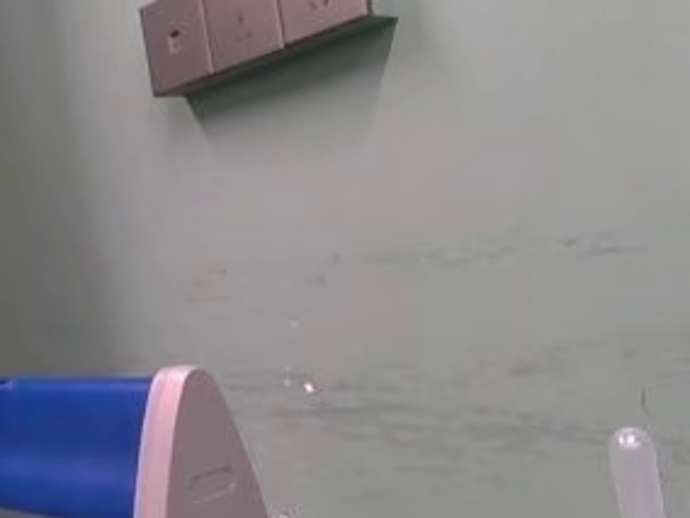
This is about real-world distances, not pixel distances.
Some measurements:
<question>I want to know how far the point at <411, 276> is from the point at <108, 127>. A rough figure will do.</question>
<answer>41 centimeters</answer>
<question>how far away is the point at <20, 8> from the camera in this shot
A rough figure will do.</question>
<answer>110 centimeters</answer>
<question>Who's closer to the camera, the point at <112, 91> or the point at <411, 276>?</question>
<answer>the point at <411, 276></answer>
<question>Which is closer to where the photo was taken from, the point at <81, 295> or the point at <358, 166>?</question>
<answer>the point at <358, 166></answer>
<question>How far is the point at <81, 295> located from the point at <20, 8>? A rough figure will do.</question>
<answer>35 centimeters</answer>
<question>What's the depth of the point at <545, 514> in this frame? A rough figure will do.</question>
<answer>73 centimeters</answer>
